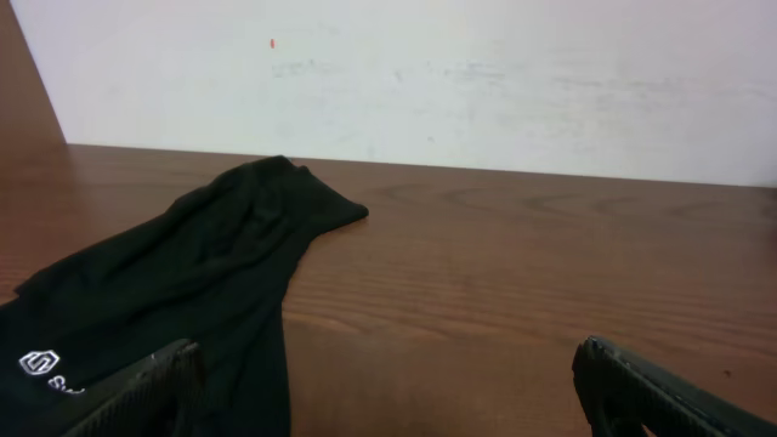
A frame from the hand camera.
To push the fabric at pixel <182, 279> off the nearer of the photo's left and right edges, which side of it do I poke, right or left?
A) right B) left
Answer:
A) right
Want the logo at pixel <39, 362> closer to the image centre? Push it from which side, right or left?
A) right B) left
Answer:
B) left
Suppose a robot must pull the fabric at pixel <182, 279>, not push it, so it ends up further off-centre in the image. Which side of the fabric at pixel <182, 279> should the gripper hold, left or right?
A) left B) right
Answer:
A) left
